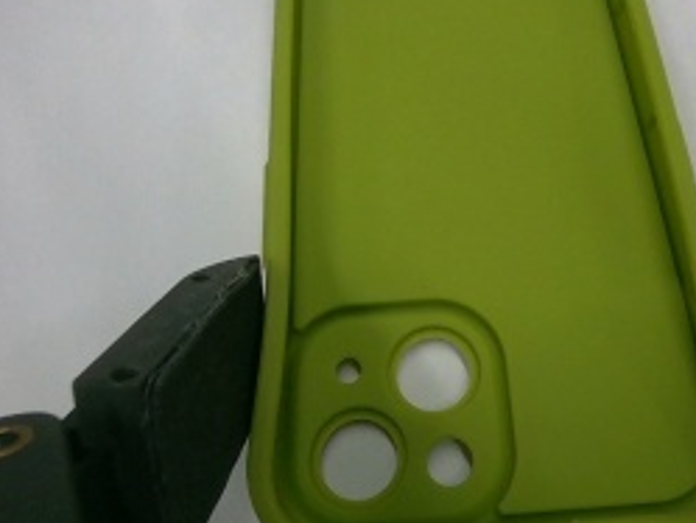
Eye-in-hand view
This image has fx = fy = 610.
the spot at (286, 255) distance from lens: 0.095 meters
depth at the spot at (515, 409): 0.083 meters
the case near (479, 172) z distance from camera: 0.103 meters
